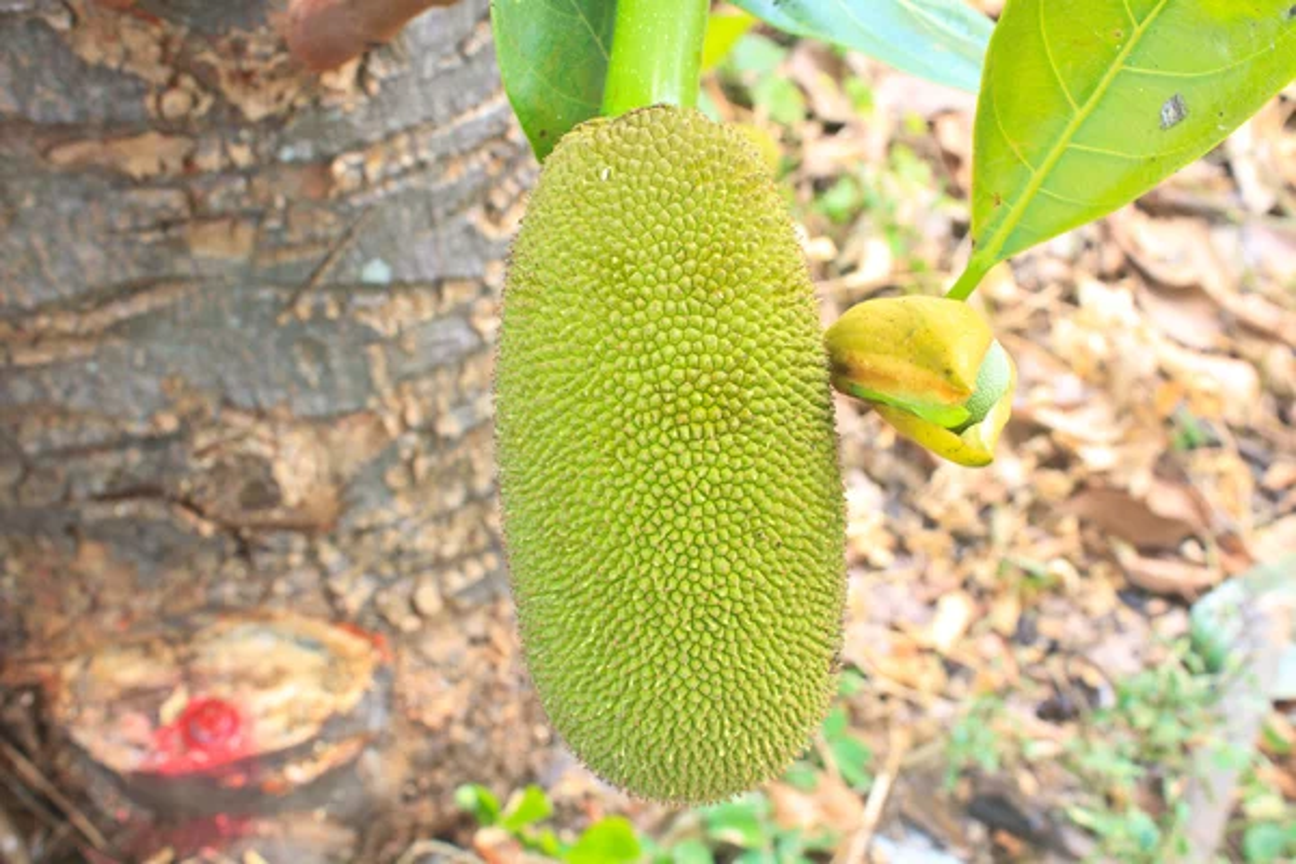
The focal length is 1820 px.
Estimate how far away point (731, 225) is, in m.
0.58
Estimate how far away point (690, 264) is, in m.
0.57
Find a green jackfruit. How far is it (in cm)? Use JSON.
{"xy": [670, 459], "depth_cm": 57.3}
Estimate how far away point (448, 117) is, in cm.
80.3
